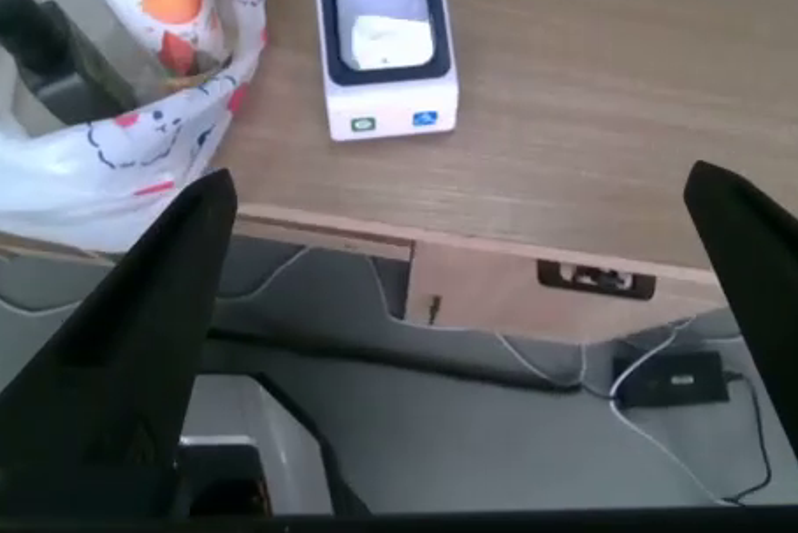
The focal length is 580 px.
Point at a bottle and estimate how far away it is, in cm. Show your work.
Position in the image: (69, 76)
Edges: (20, 75), (73, 24)
Size in the image = √((73 - 20)² + (75 - 24)²) = 74 px
Physical size ≈ 4.4 cm
Depth = focal length × physical size / size in the image = 580 × 4.4 / 74 = 34.5 cm
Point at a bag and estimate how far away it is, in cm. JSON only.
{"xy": [72, 187], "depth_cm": 34.2}
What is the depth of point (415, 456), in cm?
104.5
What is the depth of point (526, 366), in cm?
109.7
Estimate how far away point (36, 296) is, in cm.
110.2
